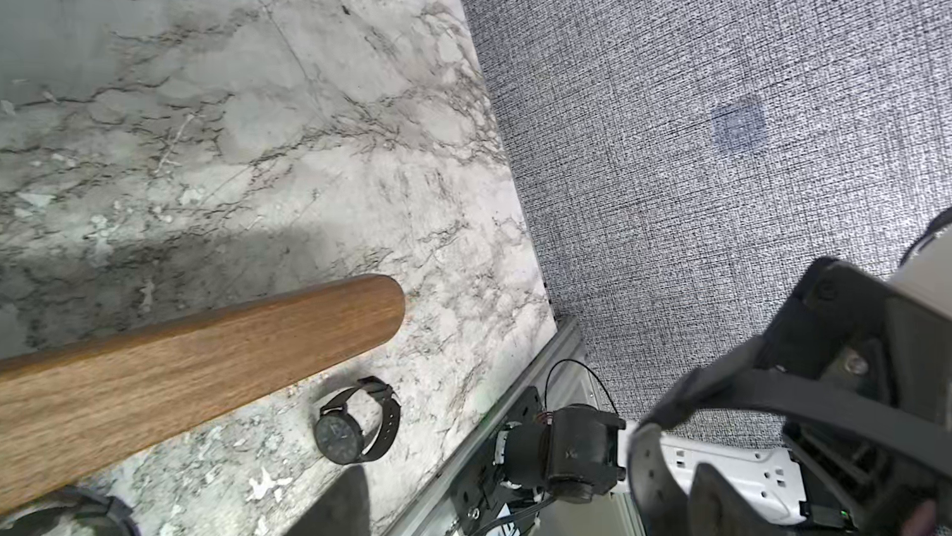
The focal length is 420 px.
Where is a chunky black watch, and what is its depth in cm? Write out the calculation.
Location: (339, 432)
Edge pixels: (339, 392), (380, 457)
Size in the image = sqrt((380 - 339)**2 + (457 - 392)**2) = 77 px
Real size ~ 6.1 cm
Depth = focal length * real size / size in the image = 420 * 6.1 / 77 = 33.3 cm
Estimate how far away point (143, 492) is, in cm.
23.7
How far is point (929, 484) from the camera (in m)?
0.095
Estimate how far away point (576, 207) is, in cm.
73.3
